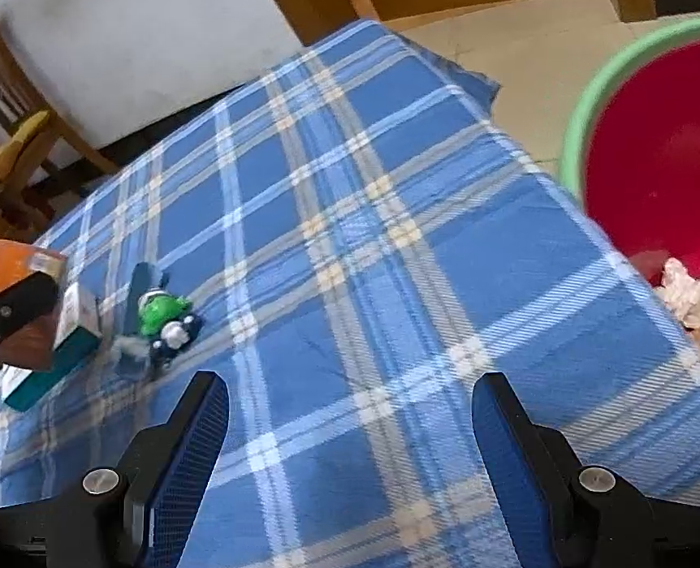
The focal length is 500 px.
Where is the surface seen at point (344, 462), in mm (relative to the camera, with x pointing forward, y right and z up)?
(168, -2, -62)

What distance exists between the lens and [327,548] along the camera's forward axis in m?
0.15

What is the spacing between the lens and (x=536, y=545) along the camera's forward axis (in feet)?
0.23

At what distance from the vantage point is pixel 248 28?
1.31 meters

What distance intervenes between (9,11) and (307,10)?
3.662 feet

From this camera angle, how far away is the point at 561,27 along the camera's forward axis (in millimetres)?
1145

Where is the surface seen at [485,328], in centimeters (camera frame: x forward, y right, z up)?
(17.3, 4.8, -1.6)

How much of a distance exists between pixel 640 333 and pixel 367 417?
0.320ft

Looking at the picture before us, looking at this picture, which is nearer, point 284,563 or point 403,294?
point 284,563

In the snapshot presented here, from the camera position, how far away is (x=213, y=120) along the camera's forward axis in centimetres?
38.2

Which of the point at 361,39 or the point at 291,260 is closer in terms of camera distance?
the point at 291,260

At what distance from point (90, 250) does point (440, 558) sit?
0.34 m

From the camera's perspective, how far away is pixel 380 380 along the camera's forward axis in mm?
180

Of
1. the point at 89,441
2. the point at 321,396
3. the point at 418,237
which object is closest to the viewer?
the point at 321,396

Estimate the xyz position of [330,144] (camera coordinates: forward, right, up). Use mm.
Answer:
(285, -12, 81)

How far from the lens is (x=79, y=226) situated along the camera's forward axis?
0.40 metres

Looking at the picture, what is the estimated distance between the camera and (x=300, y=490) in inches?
6.63

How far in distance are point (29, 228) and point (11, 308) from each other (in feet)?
5.44

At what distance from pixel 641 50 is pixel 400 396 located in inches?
8.98

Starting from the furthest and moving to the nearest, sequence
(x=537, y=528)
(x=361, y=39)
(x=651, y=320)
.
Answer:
(x=361, y=39) → (x=651, y=320) → (x=537, y=528)

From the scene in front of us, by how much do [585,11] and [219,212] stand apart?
1.32 metres

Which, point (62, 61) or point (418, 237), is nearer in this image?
point (418, 237)

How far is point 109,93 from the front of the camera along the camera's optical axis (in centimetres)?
159.7
